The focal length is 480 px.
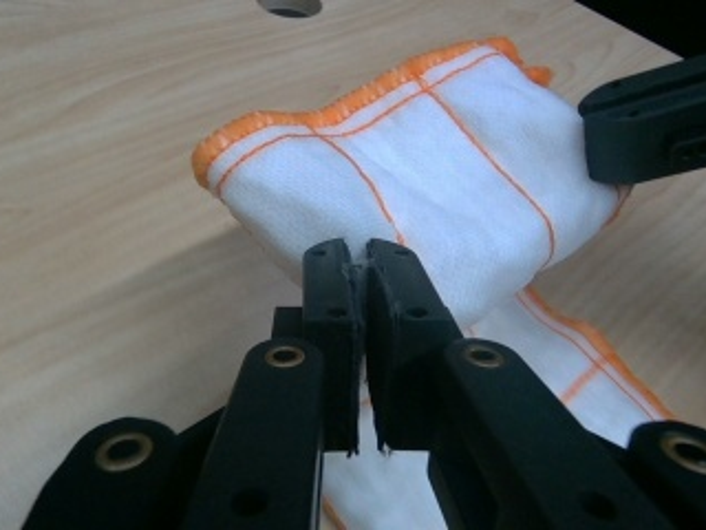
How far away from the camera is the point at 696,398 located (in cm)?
21.3

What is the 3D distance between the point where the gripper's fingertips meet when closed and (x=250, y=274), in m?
0.101

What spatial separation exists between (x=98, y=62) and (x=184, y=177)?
113 mm

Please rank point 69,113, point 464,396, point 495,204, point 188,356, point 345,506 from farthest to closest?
point 69,113 > point 188,356 > point 345,506 > point 495,204 > point 464,396

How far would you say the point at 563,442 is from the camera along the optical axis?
56mm

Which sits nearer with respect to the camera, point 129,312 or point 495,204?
point 495,204

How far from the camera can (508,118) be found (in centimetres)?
13.9

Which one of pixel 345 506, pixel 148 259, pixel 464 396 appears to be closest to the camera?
pixel 464 396

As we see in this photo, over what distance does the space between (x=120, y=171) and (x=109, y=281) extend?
0.066m

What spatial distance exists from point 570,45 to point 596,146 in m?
0.317

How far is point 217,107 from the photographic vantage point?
269 millimetres

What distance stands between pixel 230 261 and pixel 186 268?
1.9cm

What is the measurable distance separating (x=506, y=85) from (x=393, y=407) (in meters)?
0.109

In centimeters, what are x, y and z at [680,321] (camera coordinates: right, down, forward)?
(15.4, 2.7, 23.8)

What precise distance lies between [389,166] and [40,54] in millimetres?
265

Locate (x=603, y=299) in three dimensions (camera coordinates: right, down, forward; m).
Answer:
(0.118, 0.016, 0.237)

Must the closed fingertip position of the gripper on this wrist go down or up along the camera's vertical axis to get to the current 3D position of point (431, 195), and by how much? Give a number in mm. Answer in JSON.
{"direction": "up", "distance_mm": 25}

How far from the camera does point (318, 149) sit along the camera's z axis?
4.29 inches

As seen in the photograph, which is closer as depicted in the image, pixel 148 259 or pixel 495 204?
pixel 495 204

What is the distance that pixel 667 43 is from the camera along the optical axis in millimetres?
487

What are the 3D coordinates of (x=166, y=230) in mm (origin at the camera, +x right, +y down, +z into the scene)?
(-84, -15, 210)

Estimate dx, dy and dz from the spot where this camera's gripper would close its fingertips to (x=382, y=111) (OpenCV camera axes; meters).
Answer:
(0.008, -0.049, 0.018)

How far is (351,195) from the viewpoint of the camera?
0.106 metres

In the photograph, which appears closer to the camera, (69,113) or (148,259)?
(148,259)

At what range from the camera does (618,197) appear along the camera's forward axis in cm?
15.8

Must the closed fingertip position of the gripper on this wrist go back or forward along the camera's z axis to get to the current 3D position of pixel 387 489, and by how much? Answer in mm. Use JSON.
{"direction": "forward", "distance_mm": 47}

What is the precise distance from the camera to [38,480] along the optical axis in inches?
5.61
